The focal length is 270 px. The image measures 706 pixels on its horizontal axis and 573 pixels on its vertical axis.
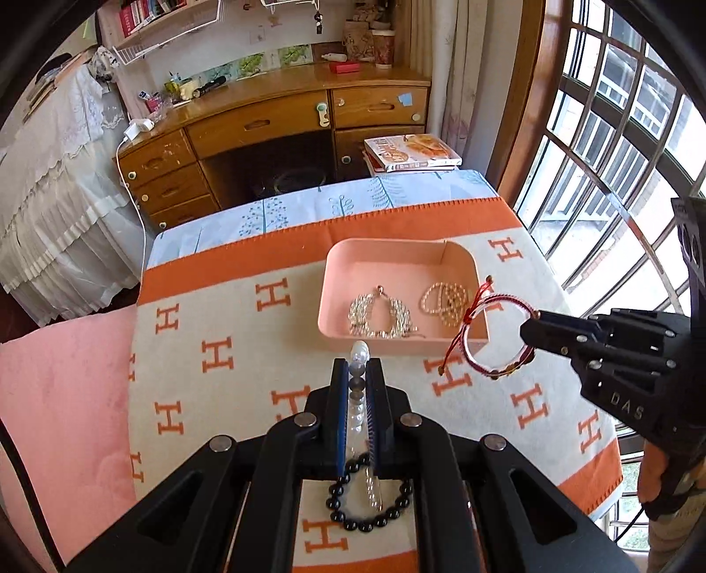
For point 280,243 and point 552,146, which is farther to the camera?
point 552,146

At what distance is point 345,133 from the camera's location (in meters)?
0.82

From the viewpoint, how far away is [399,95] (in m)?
0.71

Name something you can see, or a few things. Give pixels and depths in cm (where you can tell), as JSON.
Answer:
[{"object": "clear white bead bracelet", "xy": [360, 352]}, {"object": "H-patterned orange blanket", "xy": [212, 352], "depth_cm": 31.1}, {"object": "pink tray", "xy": [335, 264], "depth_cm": 33.4}]

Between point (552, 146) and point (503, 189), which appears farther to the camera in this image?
point (503, 189)

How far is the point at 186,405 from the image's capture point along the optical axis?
0.907 feet

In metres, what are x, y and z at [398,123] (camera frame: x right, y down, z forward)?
(0.166, -0.624, 0.808)

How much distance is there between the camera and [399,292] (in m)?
0.34

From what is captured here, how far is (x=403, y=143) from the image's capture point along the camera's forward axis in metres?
0.71

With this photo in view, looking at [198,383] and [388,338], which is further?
[198,383]

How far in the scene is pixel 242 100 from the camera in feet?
2.10

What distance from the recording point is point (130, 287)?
1.07 meters

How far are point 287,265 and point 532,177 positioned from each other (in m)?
0.88

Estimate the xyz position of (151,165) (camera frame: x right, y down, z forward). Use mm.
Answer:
(-740, -497, 710)

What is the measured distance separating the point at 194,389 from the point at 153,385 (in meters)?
0.07

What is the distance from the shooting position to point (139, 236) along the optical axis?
92.3cm

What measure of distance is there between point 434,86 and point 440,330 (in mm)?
847

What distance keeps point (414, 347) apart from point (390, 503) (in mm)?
171
